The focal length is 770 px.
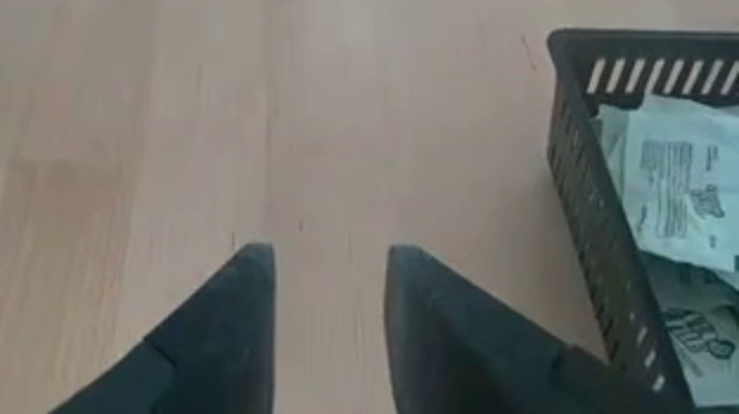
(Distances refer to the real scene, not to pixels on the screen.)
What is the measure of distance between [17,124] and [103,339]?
0.101 meters

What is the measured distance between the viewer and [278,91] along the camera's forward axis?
1.010 ft

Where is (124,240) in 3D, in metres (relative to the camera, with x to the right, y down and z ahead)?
(-0.085, 0.012, 0.256)

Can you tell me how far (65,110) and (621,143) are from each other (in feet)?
0.671

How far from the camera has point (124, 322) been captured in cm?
23.8

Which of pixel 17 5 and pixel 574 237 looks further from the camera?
pixel 17 5

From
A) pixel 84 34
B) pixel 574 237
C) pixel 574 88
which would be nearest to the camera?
pixel 574 88

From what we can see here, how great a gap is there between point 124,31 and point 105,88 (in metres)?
0.035

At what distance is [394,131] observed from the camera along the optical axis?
30.3 centimetres

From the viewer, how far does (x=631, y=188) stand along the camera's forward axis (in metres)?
0.250

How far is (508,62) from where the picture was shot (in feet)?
1.099

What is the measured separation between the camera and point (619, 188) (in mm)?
252

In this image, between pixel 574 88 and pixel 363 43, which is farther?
pixel 363 43

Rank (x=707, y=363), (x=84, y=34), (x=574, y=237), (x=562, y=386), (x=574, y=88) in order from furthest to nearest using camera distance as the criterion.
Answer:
(x=84, y=34) > (x=574, y=237) > (x=574, y=88) > (x=707, y=363) > (x=562, y=386)

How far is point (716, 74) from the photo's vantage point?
0.285 m

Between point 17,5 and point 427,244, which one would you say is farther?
point 17,5

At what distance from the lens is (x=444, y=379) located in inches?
3.37

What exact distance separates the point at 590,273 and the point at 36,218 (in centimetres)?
18.7

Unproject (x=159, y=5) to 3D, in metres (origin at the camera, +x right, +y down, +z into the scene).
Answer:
(-0.094, -0.090, 0.329)

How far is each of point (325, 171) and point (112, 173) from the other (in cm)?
7.9

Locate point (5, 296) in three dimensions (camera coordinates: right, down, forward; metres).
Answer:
(-0.118, 0.030, 0.237)

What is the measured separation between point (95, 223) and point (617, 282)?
6.63 inches

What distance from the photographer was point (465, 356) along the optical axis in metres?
0.079
